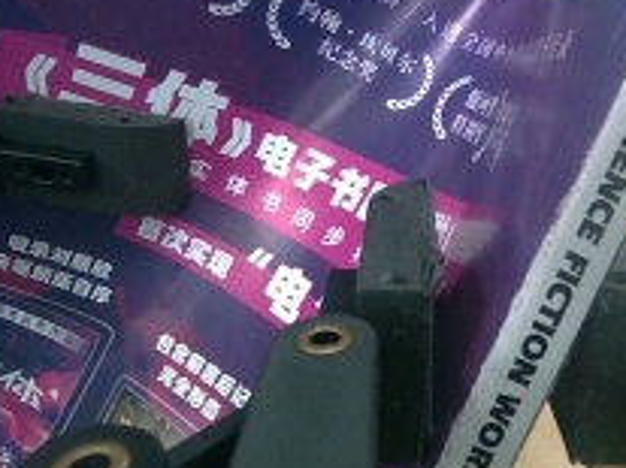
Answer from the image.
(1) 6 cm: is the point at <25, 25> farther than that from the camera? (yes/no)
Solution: Yes
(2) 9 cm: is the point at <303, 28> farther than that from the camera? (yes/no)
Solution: Yes
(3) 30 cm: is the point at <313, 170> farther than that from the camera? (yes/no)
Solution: No
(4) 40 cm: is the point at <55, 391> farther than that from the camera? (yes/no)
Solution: No
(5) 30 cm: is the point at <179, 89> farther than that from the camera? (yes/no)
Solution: No
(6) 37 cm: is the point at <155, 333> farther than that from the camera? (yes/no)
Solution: No
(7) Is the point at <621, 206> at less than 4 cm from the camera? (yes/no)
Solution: No
